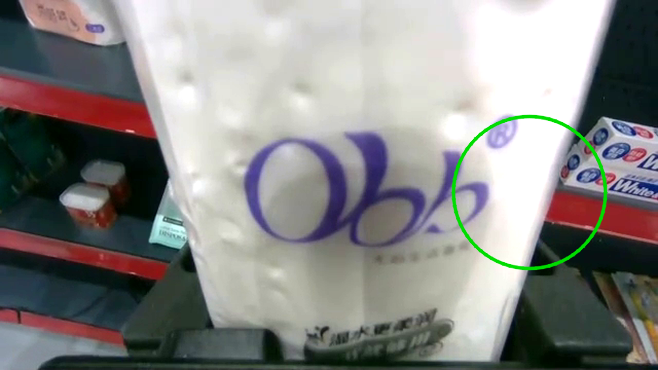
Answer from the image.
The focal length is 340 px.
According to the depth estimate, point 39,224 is 77 centimeters from the camera.
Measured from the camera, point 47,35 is 52 centimeters away.
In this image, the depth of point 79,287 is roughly 106 centimeters.
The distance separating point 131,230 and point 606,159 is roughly 88 centimeters.
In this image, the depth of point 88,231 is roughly 77 centimeters.
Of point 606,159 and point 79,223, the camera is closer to point 606,159.
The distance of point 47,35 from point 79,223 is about 43 centimeters.
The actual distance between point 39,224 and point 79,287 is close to 40 centimeters.
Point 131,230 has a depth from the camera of 78 centimeters.
